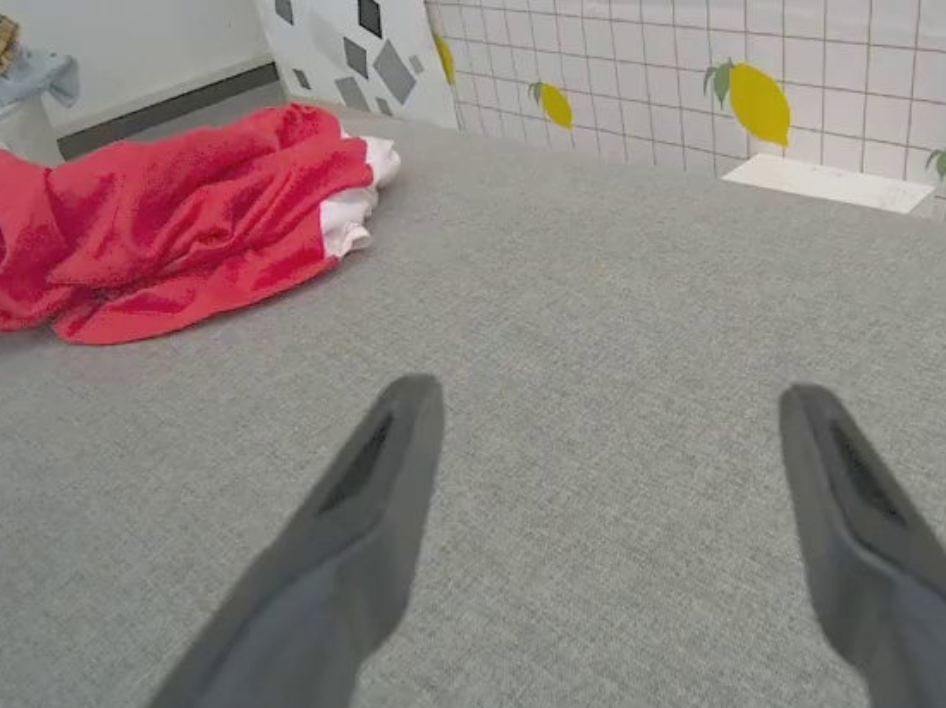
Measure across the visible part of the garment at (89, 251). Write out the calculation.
True span ≈ 8.2 cm
Edge pixels: (65, 163), (115, 342)
Span in the image = √((115 - 65)² + (342 - 163)²) = 186 px
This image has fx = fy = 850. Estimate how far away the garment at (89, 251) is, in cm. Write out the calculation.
Distance from the camera = focal length × true span / span in the image = 850 × 8.2 / 186 = 37.5 cm
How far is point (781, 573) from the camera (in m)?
0.223
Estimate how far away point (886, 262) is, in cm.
35.0
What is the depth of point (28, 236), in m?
0.354
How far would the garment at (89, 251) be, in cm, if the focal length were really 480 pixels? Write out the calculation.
Distance from the camera = focal length × true span / span in the image = 480 × 8.2 / 186 = 21.2 cm
